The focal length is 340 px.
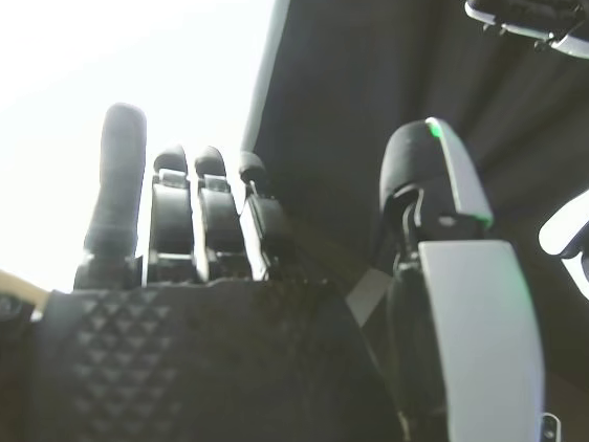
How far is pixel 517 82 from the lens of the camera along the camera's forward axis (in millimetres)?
792

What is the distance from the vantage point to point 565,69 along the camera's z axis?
2.384ft

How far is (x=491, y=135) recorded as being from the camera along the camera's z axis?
2.888ft

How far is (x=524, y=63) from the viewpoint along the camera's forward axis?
2.512 feet

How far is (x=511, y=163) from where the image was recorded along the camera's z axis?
2.904 feet

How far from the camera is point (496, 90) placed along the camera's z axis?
0.825 meters
